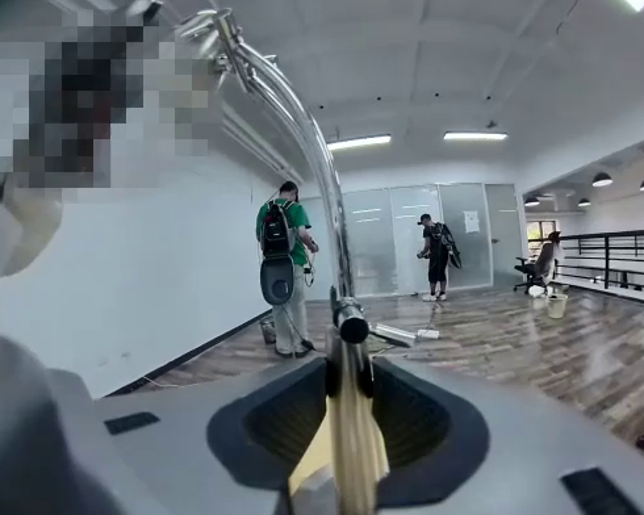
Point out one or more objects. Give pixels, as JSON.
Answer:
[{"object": "thin stem", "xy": [348, 449]}]

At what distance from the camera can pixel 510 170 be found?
3.188 meters

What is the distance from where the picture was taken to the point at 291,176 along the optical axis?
4.199 m

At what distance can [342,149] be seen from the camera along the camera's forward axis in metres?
4.384

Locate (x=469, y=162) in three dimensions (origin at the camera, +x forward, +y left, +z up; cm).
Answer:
(351.7, -328.5, 220.2)

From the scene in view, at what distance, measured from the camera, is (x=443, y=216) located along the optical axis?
3788 millimetres

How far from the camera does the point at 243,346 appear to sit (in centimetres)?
232.7

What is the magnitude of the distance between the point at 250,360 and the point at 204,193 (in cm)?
216.0

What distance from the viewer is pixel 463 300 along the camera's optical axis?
2.934m

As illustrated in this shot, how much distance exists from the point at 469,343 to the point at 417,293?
251.0cm

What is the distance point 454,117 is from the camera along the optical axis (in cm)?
306.1

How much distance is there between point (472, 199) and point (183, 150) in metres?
5.244

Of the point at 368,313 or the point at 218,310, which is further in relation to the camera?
the point at 368,313

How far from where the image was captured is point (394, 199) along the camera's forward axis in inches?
161.49

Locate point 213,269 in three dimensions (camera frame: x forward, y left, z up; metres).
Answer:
(2.556, 1.467, -0.164)

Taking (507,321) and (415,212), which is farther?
(415,212)

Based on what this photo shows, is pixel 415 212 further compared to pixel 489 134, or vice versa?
pixel 415 212

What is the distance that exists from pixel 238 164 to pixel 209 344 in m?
2.824
